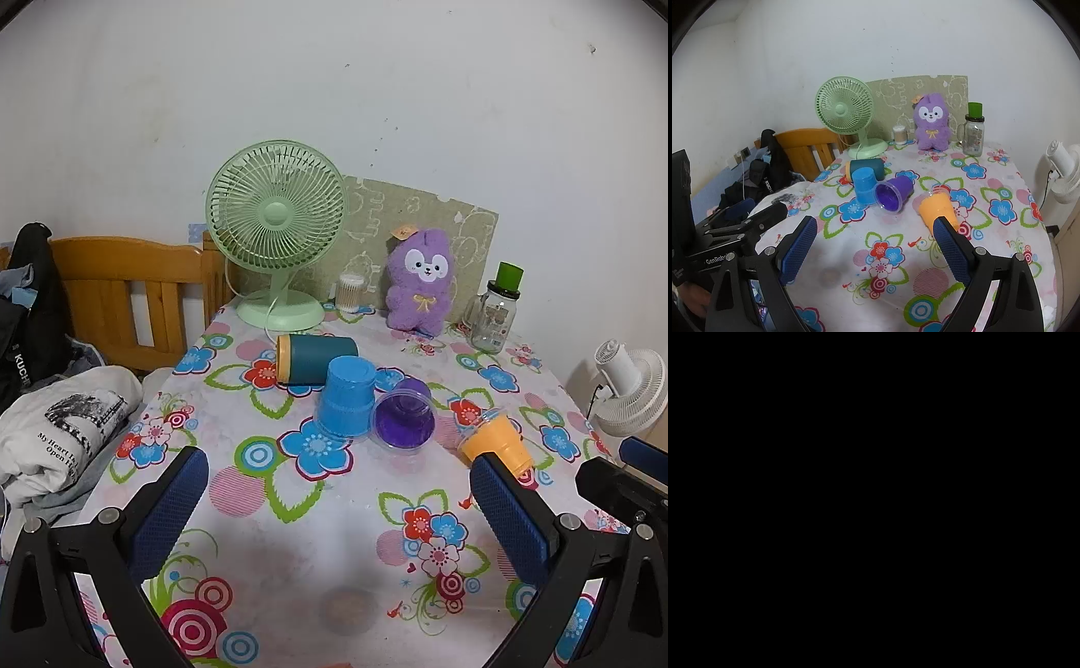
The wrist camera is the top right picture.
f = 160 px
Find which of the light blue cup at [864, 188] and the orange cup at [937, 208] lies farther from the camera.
The light blue cup is farther.
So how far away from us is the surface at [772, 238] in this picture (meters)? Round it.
Its depth is about 0.33 m.
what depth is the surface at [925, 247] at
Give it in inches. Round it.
10 in.
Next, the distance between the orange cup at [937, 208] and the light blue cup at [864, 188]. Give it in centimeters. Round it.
17 cm
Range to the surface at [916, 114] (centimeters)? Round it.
The camera is 56 cm from the surface at [916, 114].
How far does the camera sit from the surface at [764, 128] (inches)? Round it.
The depth is 39 in.
